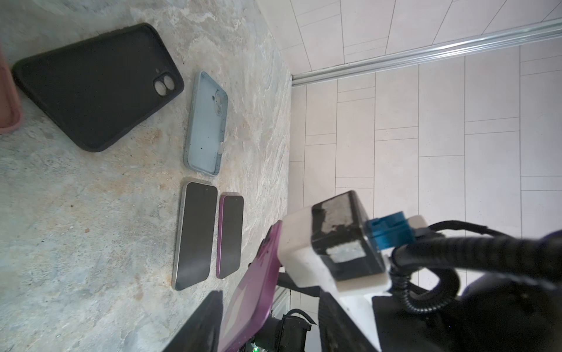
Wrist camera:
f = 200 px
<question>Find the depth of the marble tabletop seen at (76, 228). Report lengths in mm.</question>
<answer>Around 179 millimetres</answer>
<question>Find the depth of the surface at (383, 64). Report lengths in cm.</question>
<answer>Around 68.4 centimetres</answer>
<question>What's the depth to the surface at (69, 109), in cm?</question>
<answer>Around 17.1 centimetres</answer>
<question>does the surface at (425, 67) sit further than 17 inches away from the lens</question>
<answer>Yep</answer>
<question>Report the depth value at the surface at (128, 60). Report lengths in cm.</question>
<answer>Around 21.5 centimetres</answer>
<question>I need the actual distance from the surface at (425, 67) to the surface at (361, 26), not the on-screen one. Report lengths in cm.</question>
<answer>Around 27.2 centimetres</answer>
